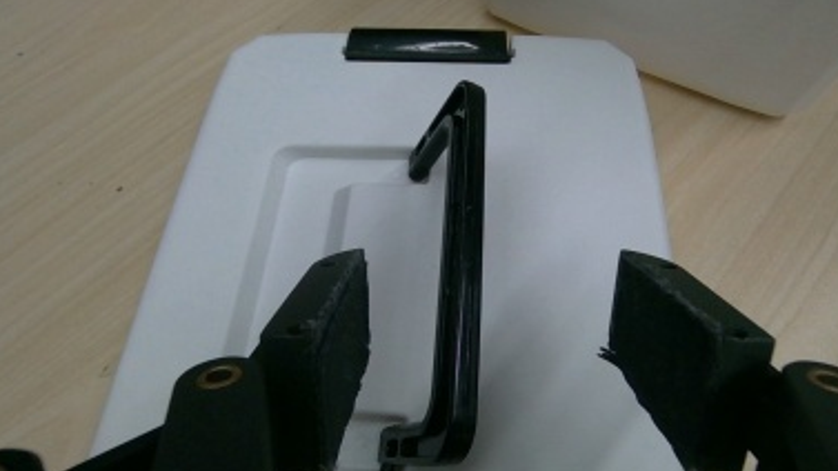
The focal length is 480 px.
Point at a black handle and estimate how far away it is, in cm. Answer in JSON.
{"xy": [430, 441], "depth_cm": 11.3}
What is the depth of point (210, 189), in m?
0.18
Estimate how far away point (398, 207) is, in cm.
17.0
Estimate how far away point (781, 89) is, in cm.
19.5
